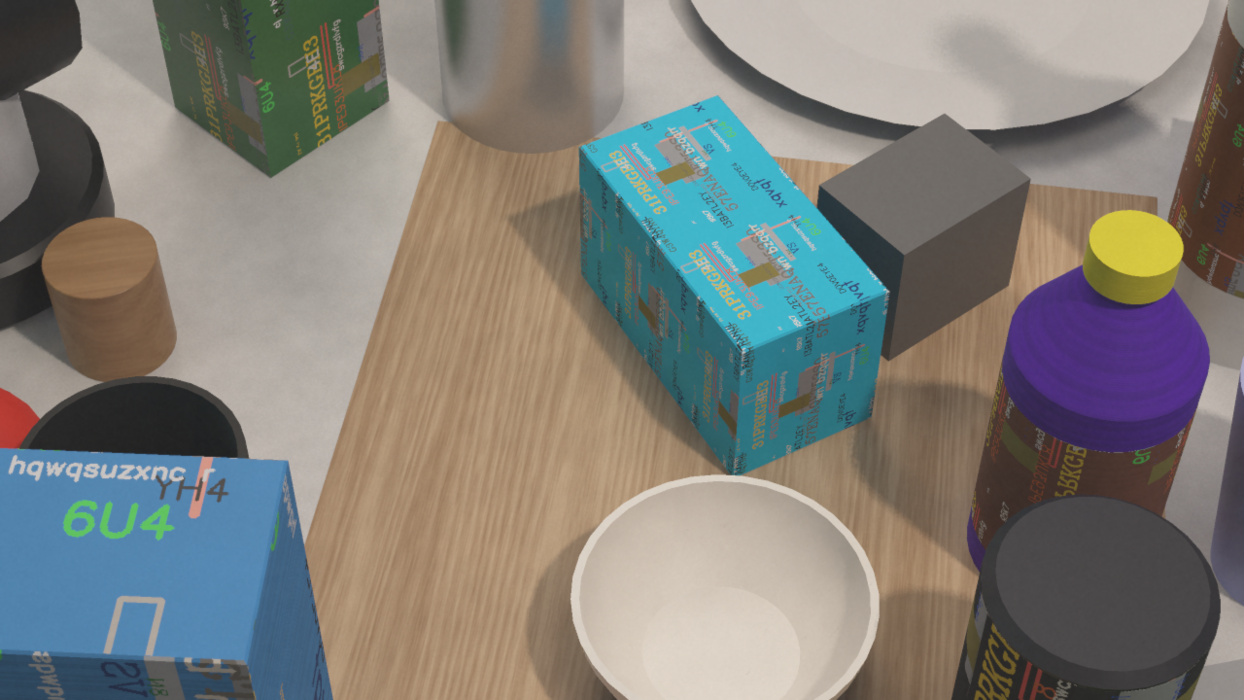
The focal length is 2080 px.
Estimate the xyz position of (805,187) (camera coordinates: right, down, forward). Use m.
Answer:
(0.081, -0.072, 0.919)

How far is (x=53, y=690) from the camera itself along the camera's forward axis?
0.520 meters

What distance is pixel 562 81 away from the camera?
2.967 feet

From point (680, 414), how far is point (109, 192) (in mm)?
268

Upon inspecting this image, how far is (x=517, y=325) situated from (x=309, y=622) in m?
0.290

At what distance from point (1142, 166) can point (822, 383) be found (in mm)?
226

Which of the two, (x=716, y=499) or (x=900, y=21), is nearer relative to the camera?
(x=716, y=499)

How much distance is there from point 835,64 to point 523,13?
0.165 meters

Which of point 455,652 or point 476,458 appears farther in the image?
point 476,458

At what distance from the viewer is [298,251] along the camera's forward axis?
0.892 metres

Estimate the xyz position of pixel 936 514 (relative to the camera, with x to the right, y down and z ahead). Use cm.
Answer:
(12.1, 6.3, 79.9)

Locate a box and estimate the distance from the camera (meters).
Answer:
(730,284), 0.776 meters

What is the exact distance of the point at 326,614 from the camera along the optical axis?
0.767 metres

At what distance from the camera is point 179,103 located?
946mm

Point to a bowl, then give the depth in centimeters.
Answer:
[724, 595], 76.9 centimeters

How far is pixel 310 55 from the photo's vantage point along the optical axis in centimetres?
89.7

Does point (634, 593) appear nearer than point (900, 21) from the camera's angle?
Yes

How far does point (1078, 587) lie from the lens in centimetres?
64.3

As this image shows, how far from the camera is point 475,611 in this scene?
76.9 centimetres
